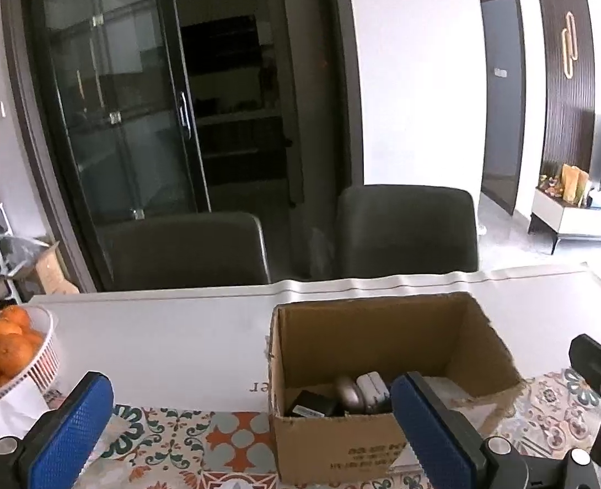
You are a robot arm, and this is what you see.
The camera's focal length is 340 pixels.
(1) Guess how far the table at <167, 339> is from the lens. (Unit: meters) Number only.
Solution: 0.53
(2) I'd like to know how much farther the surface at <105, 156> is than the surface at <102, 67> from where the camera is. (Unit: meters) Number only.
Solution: 0.21
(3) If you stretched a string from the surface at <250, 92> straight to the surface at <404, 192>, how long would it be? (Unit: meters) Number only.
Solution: 2.63
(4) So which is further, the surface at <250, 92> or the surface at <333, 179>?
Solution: surface at <250, 92>
